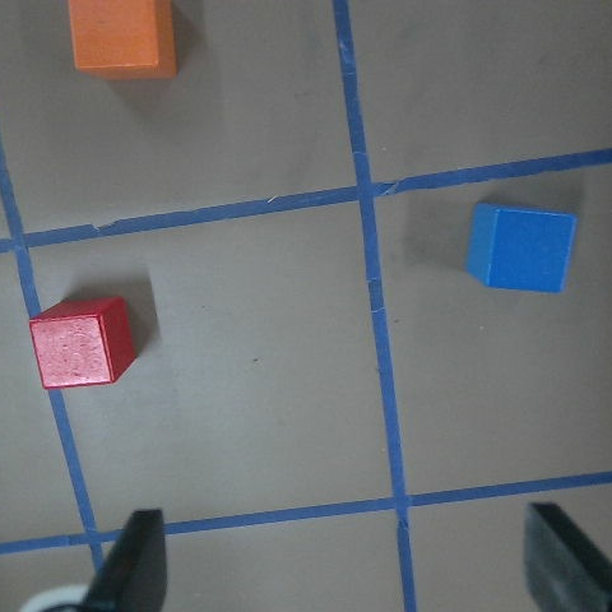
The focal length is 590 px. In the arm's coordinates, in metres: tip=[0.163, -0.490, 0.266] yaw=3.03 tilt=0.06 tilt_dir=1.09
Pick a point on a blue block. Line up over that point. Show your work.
Blue block: at (522, 249)
Going straight down, the gripper lands at: (322, 323)
Gap right in the picture: about 0.123 m
Gap up in the picture: about 0.054 m
Picture right, in the arm's axes = (cos(yaw), sin(yaw)) = (cos(3.03), sin(3.03)) = (-0.994, 0.111)
Picture up, in the arm's axes = (-sin(yaw), cos(yaw)) = (-0.111, -0.994)
Move = gap right * picture right + gap up * picture up = 0.123 * (-0.994, 0.111) + 0.054 * (-0.111, -0.994) = (-0.128, -0.040) m
Goal = tip + move = (0.163, -0.490) + (-0.128, -0.040) = (0.035, -0.530) m
Distance to move = sqrt((-0.128)^2 + (-0.040)^2) = 0.134 m
Already lined up (within 0.02 m)? 0.134 >= 0.02, so no
